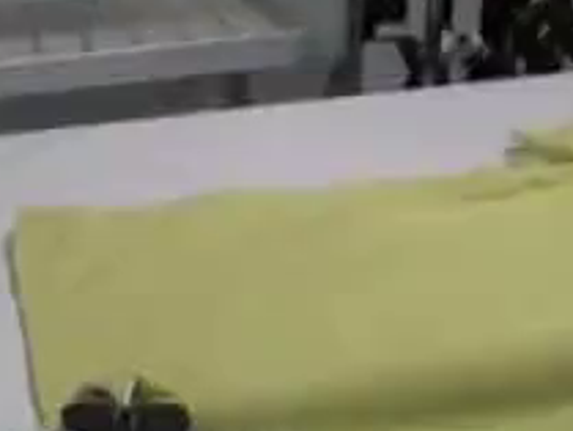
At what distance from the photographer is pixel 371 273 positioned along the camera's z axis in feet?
1.277

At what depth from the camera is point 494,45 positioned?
3.915 ft

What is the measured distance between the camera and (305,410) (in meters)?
0.305

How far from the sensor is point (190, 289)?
0.373m

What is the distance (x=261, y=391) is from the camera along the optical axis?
1.009ft

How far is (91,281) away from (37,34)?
80.8cm

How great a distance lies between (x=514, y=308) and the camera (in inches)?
14.17

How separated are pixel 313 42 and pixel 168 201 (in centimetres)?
63.4

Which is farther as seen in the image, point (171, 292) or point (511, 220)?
point (511, 220)

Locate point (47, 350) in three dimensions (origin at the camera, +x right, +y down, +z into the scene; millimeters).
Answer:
(-88, 50, 327)

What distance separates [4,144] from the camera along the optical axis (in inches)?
21.59

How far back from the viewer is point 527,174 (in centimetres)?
49.3

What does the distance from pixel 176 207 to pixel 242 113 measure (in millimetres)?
163

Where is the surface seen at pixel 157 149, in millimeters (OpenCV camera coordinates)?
(-78, -39, 536)

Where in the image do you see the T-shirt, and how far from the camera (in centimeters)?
[423,286], 37.9 centimeters
